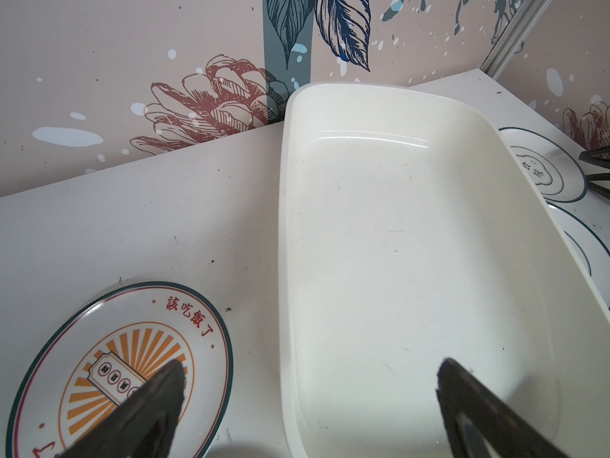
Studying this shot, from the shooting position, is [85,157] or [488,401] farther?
[85,157]

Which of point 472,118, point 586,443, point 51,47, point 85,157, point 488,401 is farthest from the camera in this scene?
point 472,118

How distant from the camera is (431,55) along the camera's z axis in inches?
22.47

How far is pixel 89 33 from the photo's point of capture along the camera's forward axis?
0.912 feet

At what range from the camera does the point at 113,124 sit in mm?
353

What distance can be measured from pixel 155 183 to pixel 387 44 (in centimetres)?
47.7

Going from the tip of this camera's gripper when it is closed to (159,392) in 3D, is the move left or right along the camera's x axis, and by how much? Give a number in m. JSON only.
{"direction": "left", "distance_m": 0.046}

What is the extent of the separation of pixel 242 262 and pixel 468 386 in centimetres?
28.2

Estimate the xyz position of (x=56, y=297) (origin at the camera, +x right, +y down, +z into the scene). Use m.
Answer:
(-0.269, 0.069, 0.286)

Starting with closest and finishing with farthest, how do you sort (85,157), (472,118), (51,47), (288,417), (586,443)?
(288,417), (586,443), (51,47), (85,157), (472,118)

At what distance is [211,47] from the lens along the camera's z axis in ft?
1.133

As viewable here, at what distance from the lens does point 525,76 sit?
0.639 meters

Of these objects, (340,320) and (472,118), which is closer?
(340,320)

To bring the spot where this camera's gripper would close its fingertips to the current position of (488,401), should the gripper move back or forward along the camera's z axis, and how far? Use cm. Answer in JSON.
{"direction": "back", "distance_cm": 2.3}

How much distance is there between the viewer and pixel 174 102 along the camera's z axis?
372 mm

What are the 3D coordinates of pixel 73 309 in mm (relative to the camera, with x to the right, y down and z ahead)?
(-248, 81, 283)

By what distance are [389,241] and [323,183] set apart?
0.124 meters

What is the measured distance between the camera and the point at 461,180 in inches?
16.26

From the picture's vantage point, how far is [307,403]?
25.8 cm

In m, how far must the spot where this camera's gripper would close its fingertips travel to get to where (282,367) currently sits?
0.112

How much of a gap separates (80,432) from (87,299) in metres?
0.118

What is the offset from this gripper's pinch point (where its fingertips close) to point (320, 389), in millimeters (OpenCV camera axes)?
(15, 103, 170)

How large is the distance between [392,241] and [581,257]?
0.313m

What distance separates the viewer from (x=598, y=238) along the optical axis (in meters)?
0.396

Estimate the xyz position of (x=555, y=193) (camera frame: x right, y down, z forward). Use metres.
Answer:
(0.459, -0.061, 0.460)

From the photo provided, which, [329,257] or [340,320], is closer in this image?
[340,320]

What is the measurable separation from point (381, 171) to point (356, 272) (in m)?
0.178
